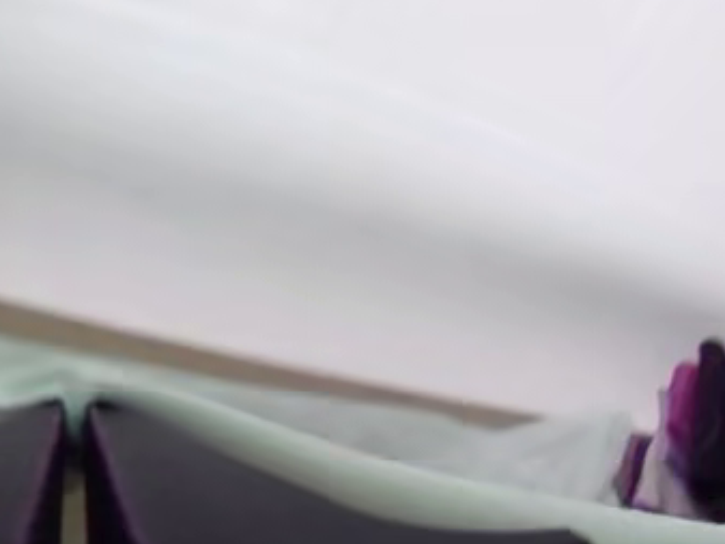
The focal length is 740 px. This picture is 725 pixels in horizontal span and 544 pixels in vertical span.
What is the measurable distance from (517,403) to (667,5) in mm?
469

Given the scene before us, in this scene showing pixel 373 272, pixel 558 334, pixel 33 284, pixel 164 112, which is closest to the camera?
pixel 164 112

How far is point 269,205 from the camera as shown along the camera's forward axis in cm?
56.3

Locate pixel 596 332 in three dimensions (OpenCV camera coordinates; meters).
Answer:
(0.265, 0.066, 0.793)

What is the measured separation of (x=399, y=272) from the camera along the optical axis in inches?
25.57

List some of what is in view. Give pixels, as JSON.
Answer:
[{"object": "cloth", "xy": [384, 476]}]

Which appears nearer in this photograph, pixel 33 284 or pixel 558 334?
pixel 33 284

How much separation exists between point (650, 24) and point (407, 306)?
32.6cm

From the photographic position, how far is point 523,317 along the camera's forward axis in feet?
2.428

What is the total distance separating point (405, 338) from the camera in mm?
716

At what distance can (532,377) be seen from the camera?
0.816m

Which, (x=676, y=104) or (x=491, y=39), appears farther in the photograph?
(x=676, y=104)

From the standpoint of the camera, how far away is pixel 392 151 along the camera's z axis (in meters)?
0.555

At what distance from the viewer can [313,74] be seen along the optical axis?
1.612 ft

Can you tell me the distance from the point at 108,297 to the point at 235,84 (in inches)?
8.74

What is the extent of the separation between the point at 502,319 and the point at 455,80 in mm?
283

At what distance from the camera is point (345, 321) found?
67.7 centimetres

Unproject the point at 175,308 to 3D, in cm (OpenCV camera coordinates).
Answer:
(-15.8, 3.1, 61.7)
